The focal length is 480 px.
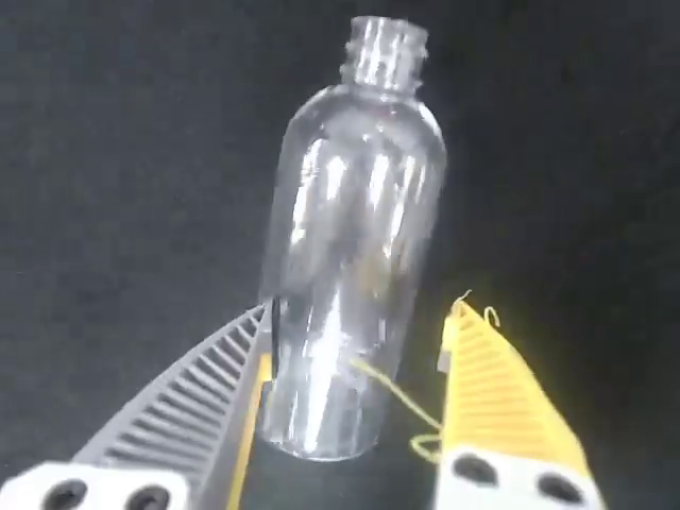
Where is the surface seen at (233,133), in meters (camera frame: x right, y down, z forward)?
(-0.029, -0.037, 0.155)

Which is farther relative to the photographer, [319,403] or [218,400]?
[319,403]

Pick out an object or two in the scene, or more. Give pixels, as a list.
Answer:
- clear bottle [356,243]

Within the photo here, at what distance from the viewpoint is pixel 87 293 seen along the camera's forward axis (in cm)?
17.2

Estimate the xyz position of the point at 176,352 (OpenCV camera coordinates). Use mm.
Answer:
(-54, 38, 176)

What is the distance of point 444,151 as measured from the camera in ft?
0.415

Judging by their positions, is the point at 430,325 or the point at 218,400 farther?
the point at 430,325

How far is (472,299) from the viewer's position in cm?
16.4

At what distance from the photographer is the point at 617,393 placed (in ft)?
0.560

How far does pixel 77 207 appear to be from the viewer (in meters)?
0.164

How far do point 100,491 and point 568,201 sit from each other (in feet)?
0.481

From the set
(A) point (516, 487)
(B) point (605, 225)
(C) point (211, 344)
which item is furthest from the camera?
(B) point (605, 225)

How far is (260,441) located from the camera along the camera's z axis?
18.3 cm

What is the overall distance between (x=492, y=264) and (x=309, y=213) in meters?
0.072

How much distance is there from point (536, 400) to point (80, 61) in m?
0.158

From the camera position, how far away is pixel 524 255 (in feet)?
0.522

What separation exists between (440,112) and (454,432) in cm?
9.9

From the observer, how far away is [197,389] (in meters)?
0.095
